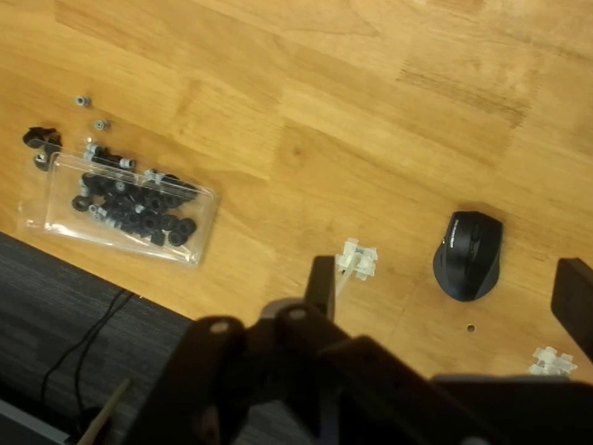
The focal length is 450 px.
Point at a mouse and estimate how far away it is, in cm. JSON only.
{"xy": [469, 249], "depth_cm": 47.1}
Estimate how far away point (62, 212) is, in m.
0.589
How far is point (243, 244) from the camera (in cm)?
56.0
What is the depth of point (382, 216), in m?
0.514
